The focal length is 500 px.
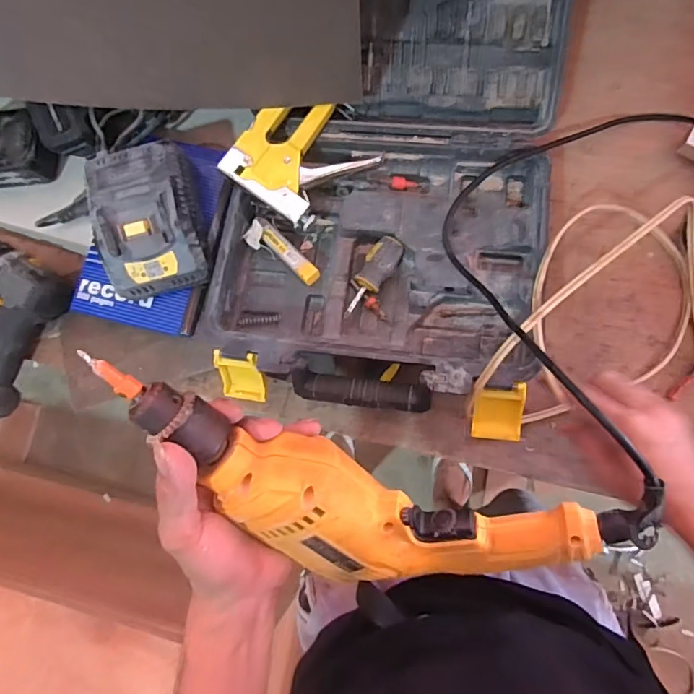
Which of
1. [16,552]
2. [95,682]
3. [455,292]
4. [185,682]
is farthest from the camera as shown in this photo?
[16,552]

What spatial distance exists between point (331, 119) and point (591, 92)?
30.9 centimetres

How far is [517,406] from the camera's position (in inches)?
19.05

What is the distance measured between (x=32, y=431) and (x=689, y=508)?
173.7 centimetres

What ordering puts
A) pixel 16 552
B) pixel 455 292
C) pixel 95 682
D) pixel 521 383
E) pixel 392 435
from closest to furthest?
1. pixel 521 383
2. pixel 455 292
3. pixel 392 435
4. pixel 95 682
5. pixel 16 552

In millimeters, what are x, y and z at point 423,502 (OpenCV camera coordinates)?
(209, 408, 1362)

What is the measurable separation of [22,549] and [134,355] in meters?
0.858

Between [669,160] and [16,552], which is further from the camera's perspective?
[16,552]

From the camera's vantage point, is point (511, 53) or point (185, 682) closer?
point (185, 682)

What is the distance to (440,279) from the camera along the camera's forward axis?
19.99 inches

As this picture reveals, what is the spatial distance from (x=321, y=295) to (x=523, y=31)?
355 millimetres

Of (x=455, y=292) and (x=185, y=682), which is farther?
(x=455, y=292)

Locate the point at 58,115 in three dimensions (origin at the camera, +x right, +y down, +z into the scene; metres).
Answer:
(-0.311, -0.253, 0.548)

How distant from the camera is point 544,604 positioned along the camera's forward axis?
1.459ft

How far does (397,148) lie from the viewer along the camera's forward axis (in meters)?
0.532

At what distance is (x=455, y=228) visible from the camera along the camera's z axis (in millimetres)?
535

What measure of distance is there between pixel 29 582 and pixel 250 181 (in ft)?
3.368

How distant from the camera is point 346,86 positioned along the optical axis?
0.486 metres

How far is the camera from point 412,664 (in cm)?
36.9

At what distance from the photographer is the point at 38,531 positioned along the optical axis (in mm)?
1252

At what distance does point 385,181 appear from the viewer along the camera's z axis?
0.545 meters

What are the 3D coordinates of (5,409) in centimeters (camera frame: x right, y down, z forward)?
(-41.0, 7.2, 64.6)

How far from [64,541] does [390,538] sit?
3.766 feet
